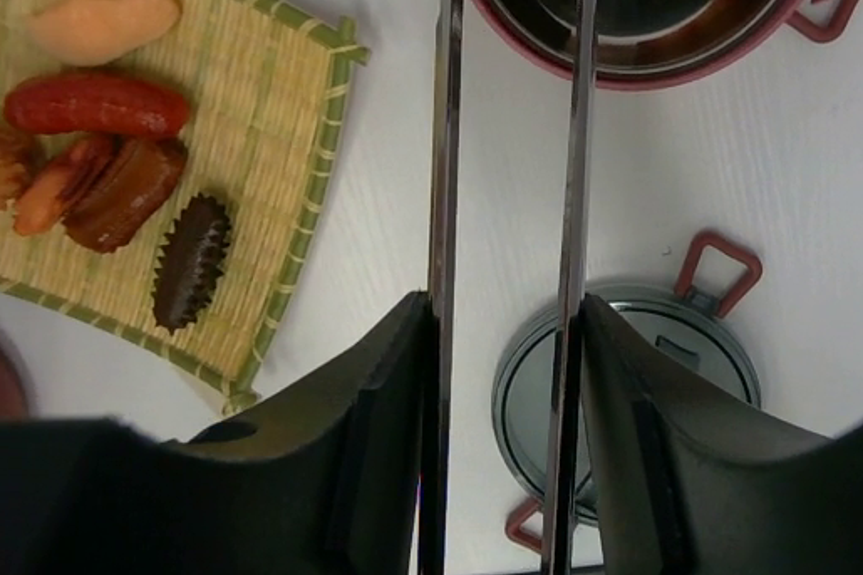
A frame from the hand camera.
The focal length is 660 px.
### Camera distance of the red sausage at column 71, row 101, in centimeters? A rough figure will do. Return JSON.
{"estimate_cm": 31}

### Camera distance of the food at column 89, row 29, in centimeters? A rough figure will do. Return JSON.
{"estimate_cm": 31}

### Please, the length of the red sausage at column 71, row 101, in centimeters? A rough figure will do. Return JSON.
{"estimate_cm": 9}

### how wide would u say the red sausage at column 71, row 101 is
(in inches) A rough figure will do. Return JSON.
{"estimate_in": 1}

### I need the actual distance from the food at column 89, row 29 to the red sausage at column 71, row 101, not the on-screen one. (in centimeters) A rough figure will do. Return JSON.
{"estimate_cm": 4}

